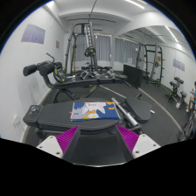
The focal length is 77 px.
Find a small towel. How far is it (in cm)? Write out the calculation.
Pixel: (93, 109)
Opposite edges: (72, 111), (116, 111)
Size in the image = 116 − 72 = 44 px
Actual size ≈ 35.7 cm
Distance from the camera = focal length × actual size / size in the image = 77 × 35.7 / 44 = 62.5 cm
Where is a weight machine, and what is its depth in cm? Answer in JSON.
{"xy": [89, 52], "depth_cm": 199.5}
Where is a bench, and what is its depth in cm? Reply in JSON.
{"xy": [76, 83], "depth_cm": 102.5}
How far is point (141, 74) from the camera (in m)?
2.194
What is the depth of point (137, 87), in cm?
245.3
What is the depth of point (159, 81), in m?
3.051
